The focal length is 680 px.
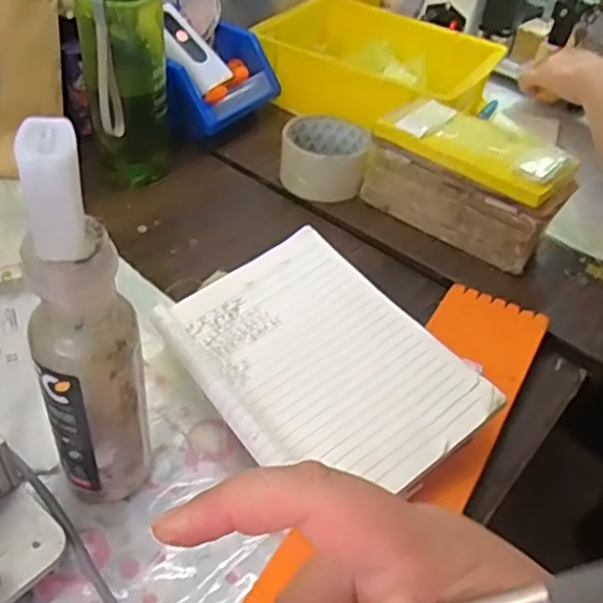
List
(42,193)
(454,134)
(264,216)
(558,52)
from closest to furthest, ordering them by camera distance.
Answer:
1. (42,193)
2. (454,134)
3. (264,216)
4. (558,52)

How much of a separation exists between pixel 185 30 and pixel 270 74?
3.89 inches

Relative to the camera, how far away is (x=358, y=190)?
2.020 feet

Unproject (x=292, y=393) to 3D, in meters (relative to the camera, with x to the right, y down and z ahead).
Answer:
(-0.006, 0.059, 0.432)

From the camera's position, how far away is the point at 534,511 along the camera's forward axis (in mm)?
951

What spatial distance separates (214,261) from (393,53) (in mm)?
371

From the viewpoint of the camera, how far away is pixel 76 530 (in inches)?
15.12

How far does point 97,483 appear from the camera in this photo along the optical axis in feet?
1.243

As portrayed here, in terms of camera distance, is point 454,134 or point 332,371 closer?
point 332,371

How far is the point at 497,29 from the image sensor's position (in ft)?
2.642

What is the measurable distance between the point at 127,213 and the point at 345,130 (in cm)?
22.2

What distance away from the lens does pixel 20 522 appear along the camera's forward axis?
365 mm

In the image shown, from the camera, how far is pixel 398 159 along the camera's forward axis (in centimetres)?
58.2

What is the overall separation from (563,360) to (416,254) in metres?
0.145

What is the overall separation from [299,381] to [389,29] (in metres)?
0.494

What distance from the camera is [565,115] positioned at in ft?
2.342

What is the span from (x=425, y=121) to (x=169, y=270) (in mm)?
246

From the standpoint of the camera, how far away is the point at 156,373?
0.470 m

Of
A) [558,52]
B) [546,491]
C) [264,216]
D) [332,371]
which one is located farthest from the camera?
[546,491]

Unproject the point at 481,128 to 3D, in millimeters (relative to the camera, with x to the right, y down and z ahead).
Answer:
(150, -145, 566)

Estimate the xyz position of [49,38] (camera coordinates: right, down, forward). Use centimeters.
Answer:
(-21.6, -22.6, 58.3)

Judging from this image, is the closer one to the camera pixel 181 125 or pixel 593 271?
pixel 593 271
